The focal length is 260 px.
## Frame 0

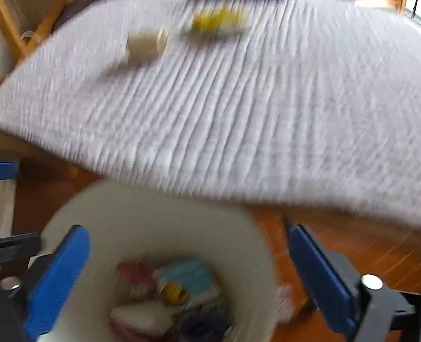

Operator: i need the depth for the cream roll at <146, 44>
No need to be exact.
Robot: About 26cm.
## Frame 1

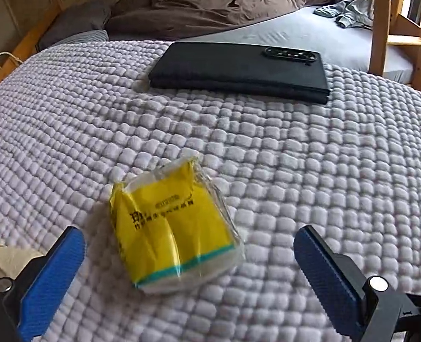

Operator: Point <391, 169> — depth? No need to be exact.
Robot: Somewhere near 16cm.
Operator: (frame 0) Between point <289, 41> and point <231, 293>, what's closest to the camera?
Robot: Should be point <289, 41>.
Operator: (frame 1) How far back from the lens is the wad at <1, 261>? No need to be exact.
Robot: It's 10cm away.
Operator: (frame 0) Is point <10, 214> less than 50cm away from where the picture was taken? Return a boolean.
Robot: false
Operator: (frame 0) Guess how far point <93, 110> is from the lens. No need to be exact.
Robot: I'd estimate 24cm.
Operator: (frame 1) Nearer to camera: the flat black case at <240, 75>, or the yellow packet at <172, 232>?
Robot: The yellow packet sits closer.
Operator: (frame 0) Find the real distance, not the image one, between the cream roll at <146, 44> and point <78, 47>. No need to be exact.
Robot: About 17cm.
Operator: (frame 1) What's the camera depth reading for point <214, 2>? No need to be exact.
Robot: About 127cm.
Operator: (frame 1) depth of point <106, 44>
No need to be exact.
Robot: It's roughly 30cm from the lens.
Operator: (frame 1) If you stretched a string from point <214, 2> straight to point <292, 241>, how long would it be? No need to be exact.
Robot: About 150cm, straight-line.
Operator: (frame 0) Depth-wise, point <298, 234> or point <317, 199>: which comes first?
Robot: Should be point <298, 234>.
